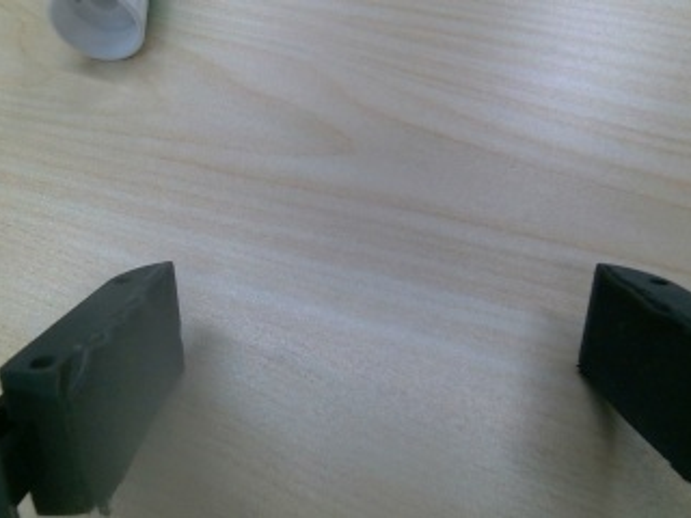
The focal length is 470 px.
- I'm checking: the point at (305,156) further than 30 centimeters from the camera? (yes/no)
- no
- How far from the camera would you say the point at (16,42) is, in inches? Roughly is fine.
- 6 inches
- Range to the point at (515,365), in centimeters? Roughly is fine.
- 11 centimeters
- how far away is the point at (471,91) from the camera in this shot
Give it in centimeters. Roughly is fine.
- 14 centimeters
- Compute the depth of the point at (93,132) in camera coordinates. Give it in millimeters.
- 135 millimeters
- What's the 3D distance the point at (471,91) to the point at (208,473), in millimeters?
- 127 millimeters
